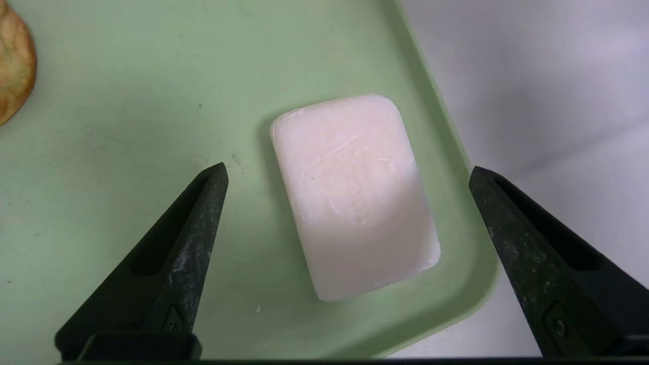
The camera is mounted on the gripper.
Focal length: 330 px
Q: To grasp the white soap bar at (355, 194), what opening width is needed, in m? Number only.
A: 0.060
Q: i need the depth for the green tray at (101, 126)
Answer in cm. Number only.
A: 15.9
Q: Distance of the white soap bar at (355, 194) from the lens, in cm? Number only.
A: 14.2
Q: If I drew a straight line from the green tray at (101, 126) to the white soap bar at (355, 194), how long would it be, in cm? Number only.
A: 12.8
